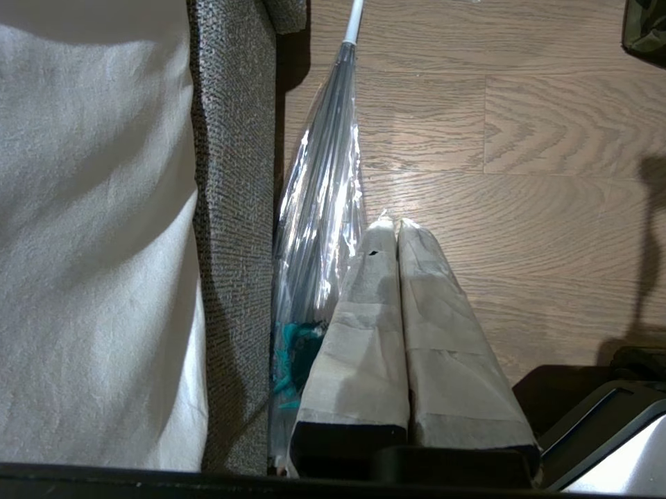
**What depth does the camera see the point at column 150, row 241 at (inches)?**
9 inches

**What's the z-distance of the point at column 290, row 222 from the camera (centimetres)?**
56 centimetres

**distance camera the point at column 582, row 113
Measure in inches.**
23 inches

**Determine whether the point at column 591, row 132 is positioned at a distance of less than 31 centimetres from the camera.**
nope

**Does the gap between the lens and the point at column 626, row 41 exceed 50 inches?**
nope

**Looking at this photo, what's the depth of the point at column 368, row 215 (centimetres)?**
60 centimetres

